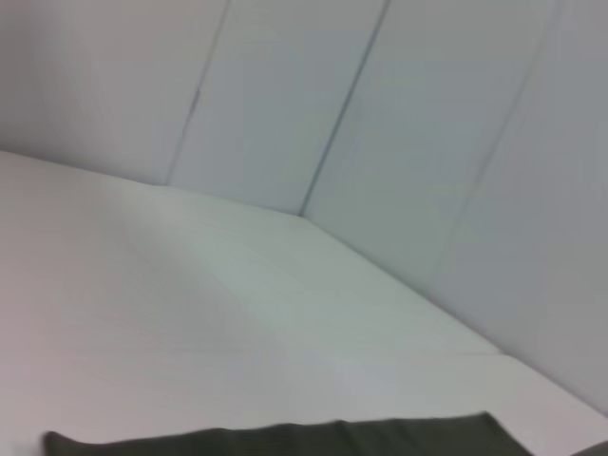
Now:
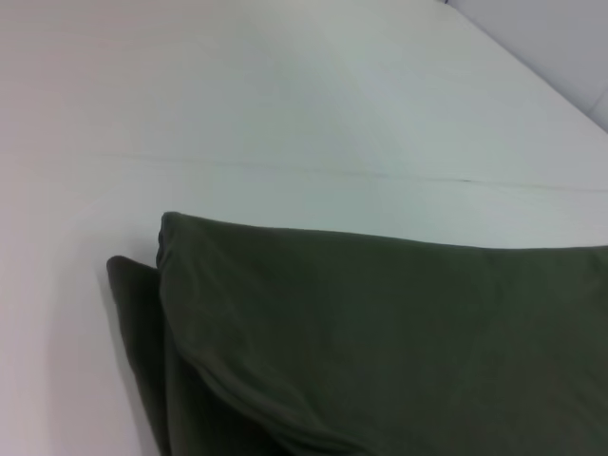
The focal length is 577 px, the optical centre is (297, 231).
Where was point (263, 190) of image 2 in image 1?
[150, 363]
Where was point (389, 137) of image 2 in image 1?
[255, 318]
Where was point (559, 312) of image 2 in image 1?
[396, 440]
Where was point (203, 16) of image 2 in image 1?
[94, 236]
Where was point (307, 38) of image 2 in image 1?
[182, 247]
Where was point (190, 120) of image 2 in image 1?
[86, 314]
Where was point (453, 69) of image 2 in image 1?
[306, 265]
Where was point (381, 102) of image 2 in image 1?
[247, 292]
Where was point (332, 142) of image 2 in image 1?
[207, 324]
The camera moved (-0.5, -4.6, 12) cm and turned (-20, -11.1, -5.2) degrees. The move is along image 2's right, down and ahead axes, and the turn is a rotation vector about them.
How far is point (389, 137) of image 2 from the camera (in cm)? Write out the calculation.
In image 1: (255, 318)
Lens distortion: small
With the camera's turn undone = (255, 318) rotated by (20, 11.1, 5.2) degrees = (370, 115)
Shift in y = 115 - 137 = -22 px
Pixels from centre = 115 - 231 = -116 px
Depth = (focal length * move down - pixels from centre * move ahead) / shift = (577 * (-4.6) - (-116) * 12) / (-22) = (-2654.2 - (-1392)) / (-22) = -1262.2 / (-22) = 57.4 cm
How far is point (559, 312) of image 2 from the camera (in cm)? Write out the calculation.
In image 1: (396, 440)
Lens distortion: small
With the camera's turn undone = (396, 440) rotated by (20, 11.1, 5.2) degrees = (496, 248)
Shift in y = 248 - 312 = -64 px
Pixels from centre = 248 - 231 = 17 px
Depth = (focal length * move down - pixels from centre * move ahead) / shift = (577 * (-4.6) - 17 * 12) / (-64) = (-2654.2 - 204) / (-64) = -2858.2 / (-64) = 44.7 cm
